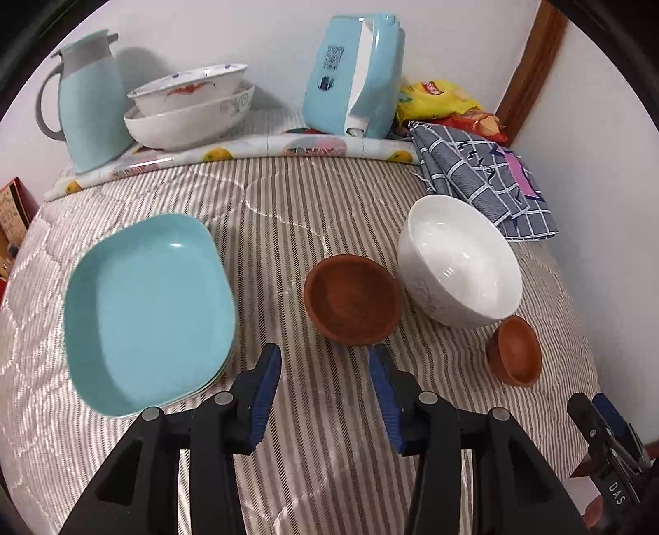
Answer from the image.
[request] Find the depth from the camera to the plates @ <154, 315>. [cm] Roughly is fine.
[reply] Approx. 16 cm
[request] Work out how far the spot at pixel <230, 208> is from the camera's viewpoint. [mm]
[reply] Approx. 237 mm
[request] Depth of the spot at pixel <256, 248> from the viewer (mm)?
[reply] Approx. 217 mm
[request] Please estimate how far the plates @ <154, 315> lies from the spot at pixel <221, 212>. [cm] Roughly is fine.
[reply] Approx. 12 cm
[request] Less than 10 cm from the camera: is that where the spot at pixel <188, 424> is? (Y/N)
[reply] Y
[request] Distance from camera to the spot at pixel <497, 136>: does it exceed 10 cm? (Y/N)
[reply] Y
